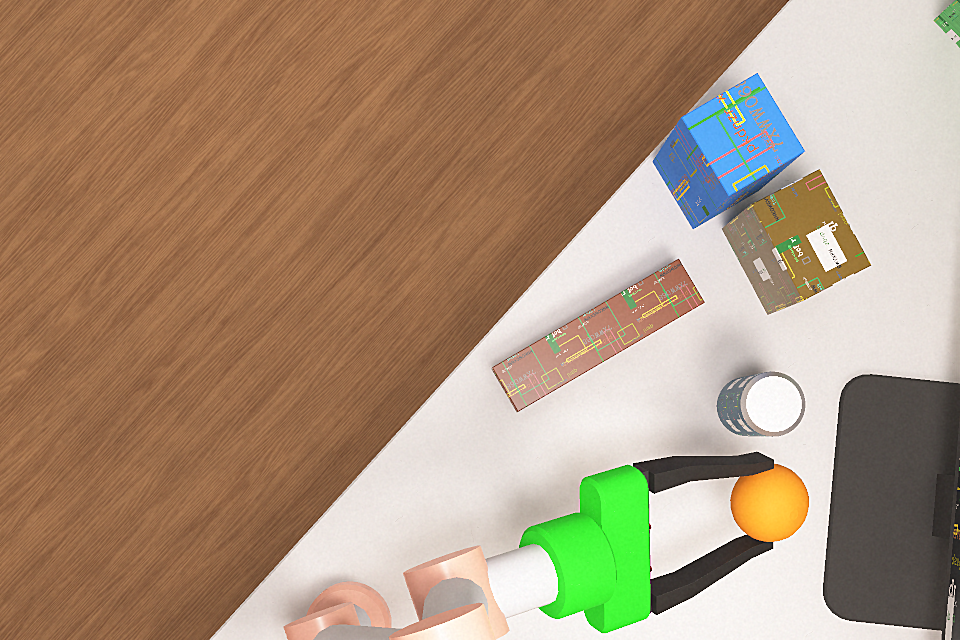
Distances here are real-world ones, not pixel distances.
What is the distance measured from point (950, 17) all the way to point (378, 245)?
0.950 m

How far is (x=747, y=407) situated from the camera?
4.103 ft

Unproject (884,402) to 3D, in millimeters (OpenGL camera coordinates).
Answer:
(361, -74, -1375)

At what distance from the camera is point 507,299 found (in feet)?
6.954

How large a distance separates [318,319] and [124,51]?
1.520 feet

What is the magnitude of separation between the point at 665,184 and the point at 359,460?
2.759ft

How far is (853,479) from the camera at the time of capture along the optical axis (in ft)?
4.495

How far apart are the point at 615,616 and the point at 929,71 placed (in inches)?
24.14

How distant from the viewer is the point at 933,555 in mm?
1365

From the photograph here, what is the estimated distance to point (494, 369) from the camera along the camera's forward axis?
1.345 metres

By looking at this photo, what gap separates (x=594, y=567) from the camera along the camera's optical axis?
1.077 metres

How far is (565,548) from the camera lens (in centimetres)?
107.3

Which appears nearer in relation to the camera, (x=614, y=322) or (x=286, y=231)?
(x=614, y=322)

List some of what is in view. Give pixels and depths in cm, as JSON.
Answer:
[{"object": "can", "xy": [761, 405], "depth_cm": 125.1}]

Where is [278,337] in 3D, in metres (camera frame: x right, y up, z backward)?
(-0.277, -0.024, -2.116)

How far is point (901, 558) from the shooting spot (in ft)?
4.478

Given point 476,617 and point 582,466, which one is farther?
point 582,466

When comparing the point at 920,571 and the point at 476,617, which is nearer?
the point at 476,617
